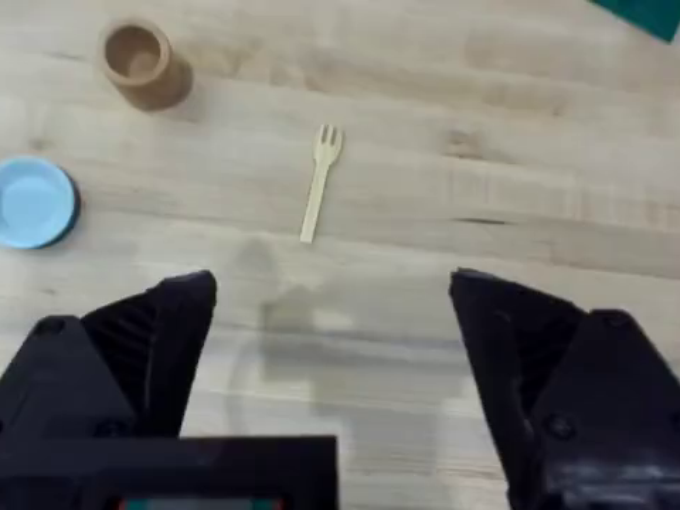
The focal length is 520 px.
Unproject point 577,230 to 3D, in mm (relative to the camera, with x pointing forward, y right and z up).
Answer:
(496, 225, 24)

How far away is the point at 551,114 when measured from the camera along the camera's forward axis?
1.652 feet

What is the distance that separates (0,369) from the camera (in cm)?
43.0

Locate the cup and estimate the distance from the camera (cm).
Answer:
(142, 64), 44.3 cm

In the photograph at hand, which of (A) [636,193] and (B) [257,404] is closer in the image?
(B) [257,404]

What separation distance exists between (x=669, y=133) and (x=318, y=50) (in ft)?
1.163

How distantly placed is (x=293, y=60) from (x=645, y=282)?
39.4 cm

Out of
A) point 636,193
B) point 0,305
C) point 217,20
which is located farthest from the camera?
point 636,193

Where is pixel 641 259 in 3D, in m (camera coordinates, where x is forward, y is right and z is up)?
(0.501, 0.287, -0.005)

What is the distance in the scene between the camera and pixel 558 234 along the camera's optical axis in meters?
0.494

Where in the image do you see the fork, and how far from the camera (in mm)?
(320, 182), 469 mm

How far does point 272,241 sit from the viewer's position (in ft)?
1.521

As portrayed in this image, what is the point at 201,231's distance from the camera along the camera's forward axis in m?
0.458

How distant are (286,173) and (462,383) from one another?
24.8 centimetres

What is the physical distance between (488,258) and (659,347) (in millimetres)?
187

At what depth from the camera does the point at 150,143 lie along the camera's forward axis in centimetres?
45.9

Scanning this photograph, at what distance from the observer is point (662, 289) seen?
0.501 m

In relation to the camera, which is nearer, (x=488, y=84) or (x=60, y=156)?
(x=60, y=156)

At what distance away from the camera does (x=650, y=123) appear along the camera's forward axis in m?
0.514
